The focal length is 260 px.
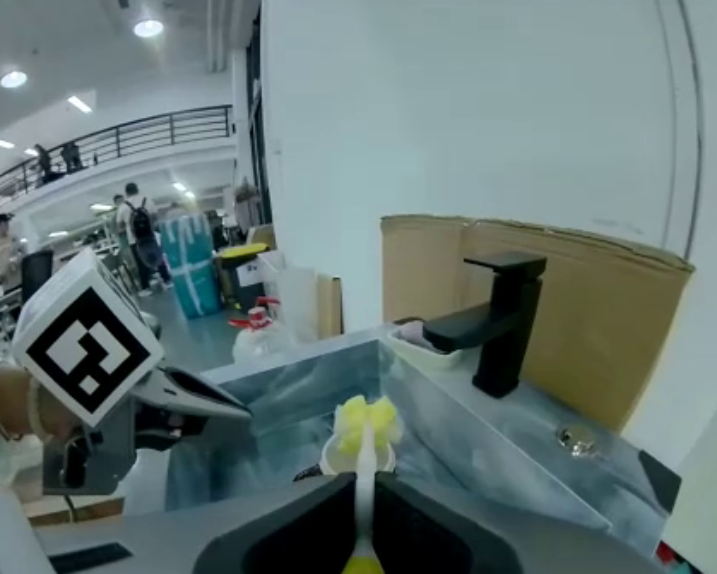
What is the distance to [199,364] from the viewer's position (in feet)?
5.018

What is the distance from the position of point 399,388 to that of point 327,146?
0.932m

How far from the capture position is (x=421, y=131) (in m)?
0.521

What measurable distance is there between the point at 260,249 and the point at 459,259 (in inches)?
75.20

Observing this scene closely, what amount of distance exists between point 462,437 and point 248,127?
19.695 feet

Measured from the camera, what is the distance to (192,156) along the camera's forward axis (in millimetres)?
4740

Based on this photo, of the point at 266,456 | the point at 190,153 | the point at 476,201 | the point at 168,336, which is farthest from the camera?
the point at 190,153

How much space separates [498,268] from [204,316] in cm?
258.9

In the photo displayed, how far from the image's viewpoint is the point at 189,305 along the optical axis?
6.963 ft

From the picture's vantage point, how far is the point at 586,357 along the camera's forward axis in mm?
248

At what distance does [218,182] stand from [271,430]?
19.854 feet

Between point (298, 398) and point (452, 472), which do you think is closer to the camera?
point (452, 472)

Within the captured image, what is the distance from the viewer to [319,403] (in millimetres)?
426

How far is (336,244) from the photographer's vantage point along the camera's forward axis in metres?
1.036

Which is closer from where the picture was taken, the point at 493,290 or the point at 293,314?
the point at 493,290

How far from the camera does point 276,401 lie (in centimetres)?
38.7

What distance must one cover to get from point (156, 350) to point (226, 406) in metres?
0.089

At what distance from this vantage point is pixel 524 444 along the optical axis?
0.666 feet

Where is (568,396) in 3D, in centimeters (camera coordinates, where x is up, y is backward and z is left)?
(-13.5, -26.4, -28.6)

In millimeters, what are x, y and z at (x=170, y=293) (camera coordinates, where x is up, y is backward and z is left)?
(4, -3199, 2615)

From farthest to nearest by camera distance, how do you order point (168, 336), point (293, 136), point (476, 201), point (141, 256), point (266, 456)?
point (141, 256)
point (168, 336)
point (293, 136)
point (476, 201)
point (266, 456)

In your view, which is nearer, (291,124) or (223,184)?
(291,124)

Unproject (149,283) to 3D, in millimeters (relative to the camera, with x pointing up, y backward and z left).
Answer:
(185, -3392, 3162)
